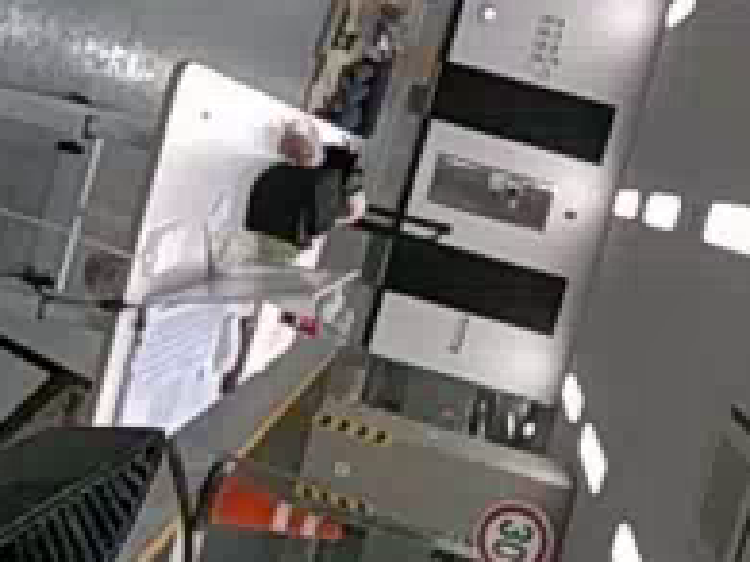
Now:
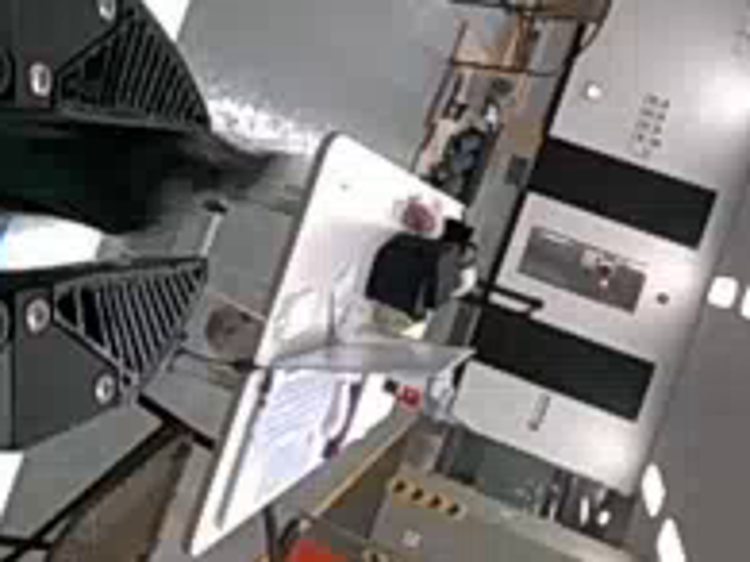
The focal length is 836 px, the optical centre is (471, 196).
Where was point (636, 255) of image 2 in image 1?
[543, 175]
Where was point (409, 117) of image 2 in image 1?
[297, 50]
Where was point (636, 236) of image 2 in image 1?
[542, 156]
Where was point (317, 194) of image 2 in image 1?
[173, 125]
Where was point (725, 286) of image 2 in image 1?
[628, 198]
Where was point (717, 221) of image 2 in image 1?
[617, 135]
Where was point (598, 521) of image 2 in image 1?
[523, 433]
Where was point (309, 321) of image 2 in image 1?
[182, 255]
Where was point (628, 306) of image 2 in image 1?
[538, 224]
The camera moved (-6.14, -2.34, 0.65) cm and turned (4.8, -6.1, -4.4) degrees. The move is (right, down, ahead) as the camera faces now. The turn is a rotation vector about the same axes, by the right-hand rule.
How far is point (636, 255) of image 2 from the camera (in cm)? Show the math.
Same point in image 1: (543, 175)
Lens distortion: small
Corrected for the turn = (543, 175) rotated by (-4.8, 6.1, 4.4) degrees = (633, 254)
Parallax in x = 633 - 636 = -3 px, too small to triangulate
Estimated depth ≈ 939.9 cm
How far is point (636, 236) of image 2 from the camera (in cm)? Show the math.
Same point in image 1: (542, 156)
Lens distortion: small
Corrected for the turn = (542, 156) rotated by (-4.8, 6.1, 4.4) degrees = (633, 235)
Parallax in x = 633 - 636 = -3 px, too small to triangulate
Estimated depth ≈ 942.0 cm
